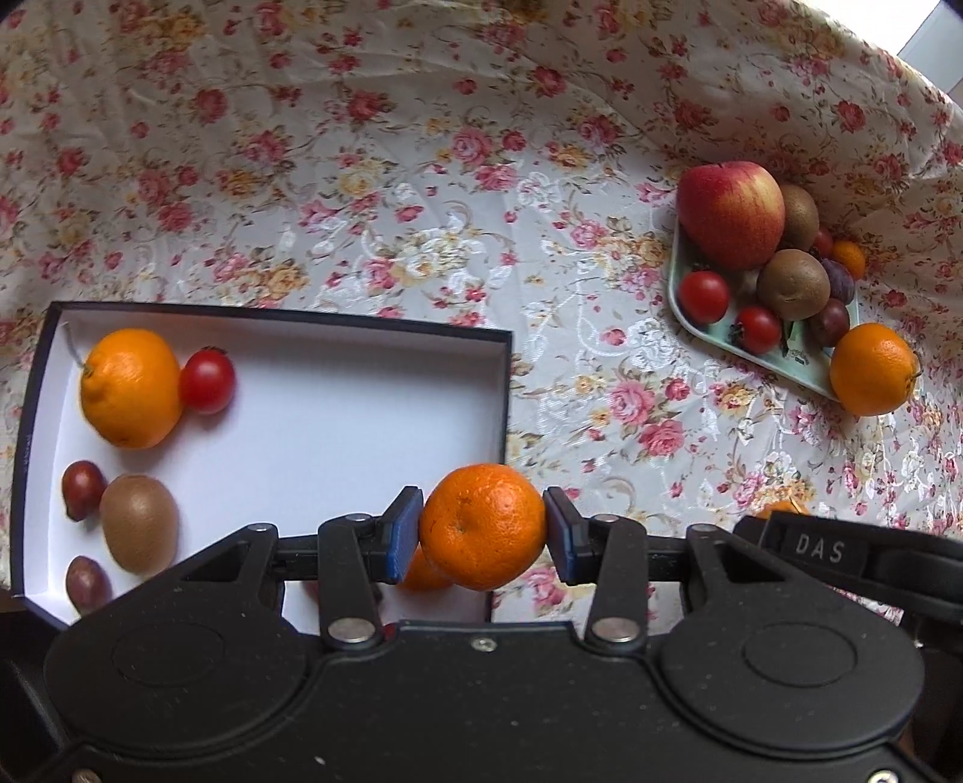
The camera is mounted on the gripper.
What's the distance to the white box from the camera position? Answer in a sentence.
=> The distance from the camera to the white box is 237 mm.
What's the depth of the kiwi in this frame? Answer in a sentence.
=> The distance from the camera to the kiwi comes out to 176 mm.
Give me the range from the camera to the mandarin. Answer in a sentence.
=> The camera is separated from the mandarin by 127 mm.
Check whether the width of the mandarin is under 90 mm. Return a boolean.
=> True
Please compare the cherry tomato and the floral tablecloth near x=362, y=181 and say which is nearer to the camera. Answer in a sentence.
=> Of the cherry tomato and the floral tablecloth, nearest the camera position is the cherry tomato.
